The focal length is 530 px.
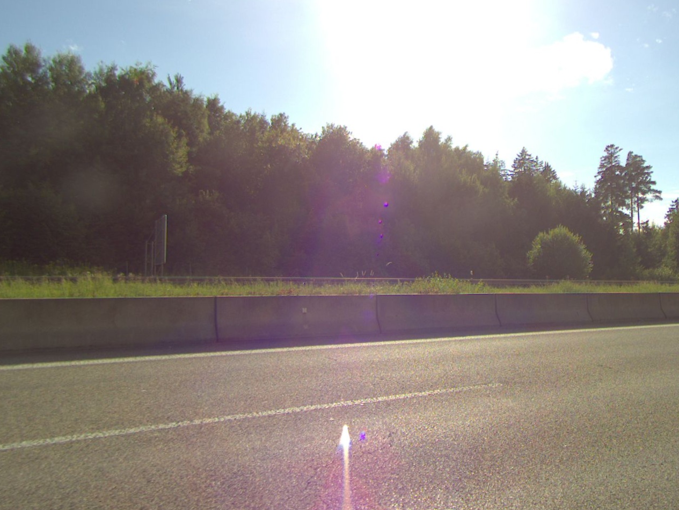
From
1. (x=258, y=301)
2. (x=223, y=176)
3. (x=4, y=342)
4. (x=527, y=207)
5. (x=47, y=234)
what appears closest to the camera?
(x=4, y=342)

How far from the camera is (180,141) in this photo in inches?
1711

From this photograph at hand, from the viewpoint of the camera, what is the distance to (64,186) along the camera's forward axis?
4032cm

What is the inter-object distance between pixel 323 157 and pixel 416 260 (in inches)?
576

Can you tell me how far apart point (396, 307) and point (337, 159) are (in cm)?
4662

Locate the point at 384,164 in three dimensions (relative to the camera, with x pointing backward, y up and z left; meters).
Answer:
(-59.57, 9.74, -5.11)

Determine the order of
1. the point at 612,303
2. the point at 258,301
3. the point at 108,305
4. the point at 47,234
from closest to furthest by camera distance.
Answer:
the point at 108,305, the point at 258,301, the point at 612,303, the point at 47,234

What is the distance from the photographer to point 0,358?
7.96 meters

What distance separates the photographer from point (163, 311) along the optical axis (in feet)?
31.7

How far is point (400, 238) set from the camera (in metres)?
51.8

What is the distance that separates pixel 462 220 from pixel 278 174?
79.0 ft

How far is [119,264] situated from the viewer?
39017 mm

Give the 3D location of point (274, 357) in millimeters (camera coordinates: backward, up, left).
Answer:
(-8327, -1539, 1005)

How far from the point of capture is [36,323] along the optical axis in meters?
8.79

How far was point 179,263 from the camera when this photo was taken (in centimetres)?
4047

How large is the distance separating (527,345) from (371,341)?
2939mm

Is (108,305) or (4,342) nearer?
(4,342)

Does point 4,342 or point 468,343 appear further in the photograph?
point 468,343

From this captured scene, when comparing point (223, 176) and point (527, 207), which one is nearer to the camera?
point (223, 176)

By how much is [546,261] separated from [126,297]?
2009 inches

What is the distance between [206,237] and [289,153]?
1325cm

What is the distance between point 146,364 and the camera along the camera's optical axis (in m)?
7.75

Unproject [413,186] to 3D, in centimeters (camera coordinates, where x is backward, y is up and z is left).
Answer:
(-5703, 717, -804)
